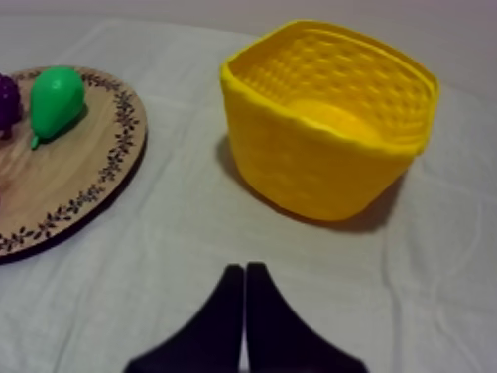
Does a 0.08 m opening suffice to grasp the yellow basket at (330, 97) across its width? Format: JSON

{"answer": false}

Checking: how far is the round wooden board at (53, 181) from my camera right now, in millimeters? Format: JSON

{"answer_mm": 325}

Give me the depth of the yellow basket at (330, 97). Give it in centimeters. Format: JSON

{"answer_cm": 47.1}

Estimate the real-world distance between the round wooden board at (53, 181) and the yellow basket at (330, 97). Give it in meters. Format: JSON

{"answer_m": 0.336}

